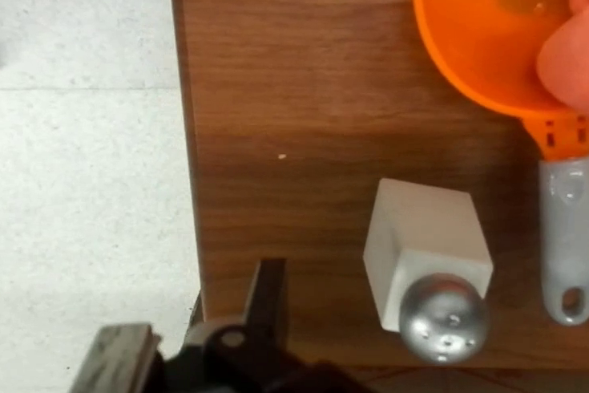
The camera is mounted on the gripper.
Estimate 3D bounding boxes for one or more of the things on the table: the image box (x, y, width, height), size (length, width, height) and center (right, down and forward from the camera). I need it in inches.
1. white salt shaker: [364, 179, 129, 185]; [1.4, 1.2, 3.2]; [1.7, 0.8, 7.6] in

